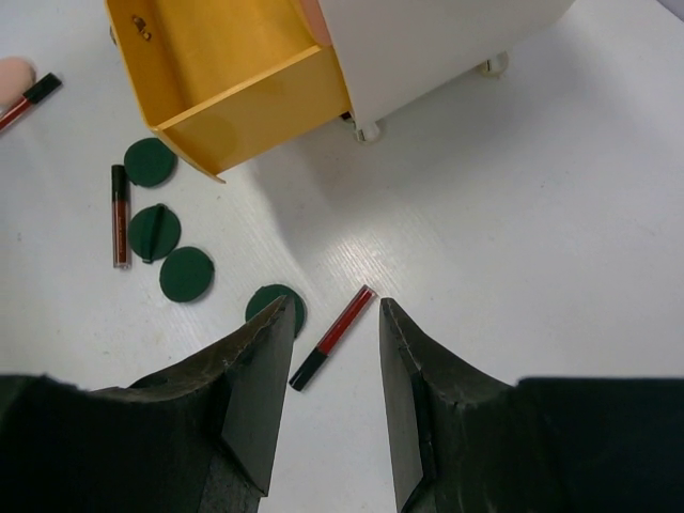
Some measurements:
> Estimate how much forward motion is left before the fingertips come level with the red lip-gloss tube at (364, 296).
11.6 centimeters more.
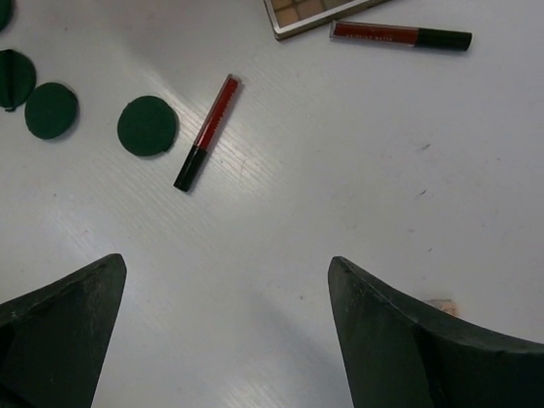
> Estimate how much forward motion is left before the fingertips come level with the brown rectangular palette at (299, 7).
24.9 centimeters more.
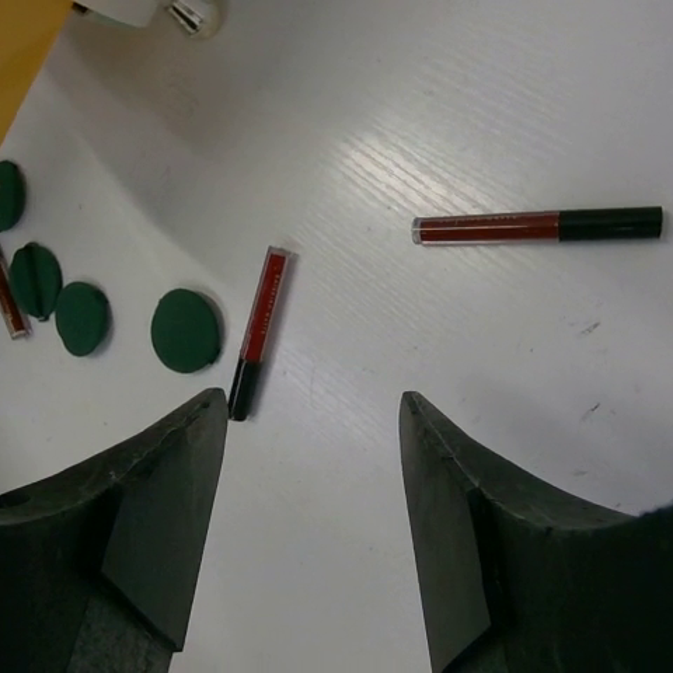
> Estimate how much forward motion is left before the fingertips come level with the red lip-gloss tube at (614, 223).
9.8 centimeters more.
